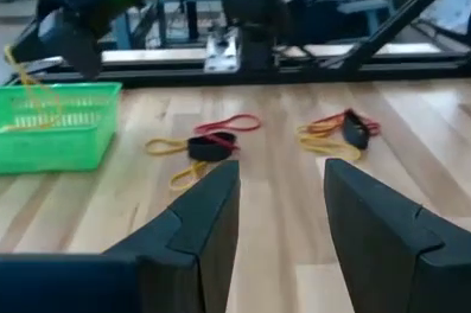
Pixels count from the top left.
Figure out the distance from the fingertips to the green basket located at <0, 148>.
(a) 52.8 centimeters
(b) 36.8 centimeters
(b) 36.8 centimeters

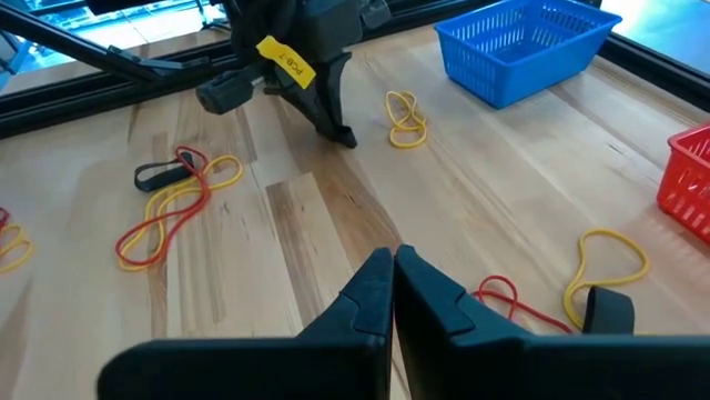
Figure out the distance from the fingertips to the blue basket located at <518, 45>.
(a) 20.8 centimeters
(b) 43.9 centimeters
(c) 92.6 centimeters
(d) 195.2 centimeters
(b) 43.9 centimeters

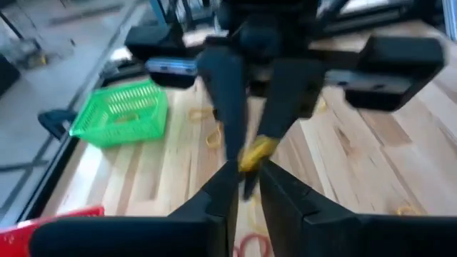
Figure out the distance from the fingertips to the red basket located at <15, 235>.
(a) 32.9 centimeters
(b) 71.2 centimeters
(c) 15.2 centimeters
(a) 32.9 centimeters

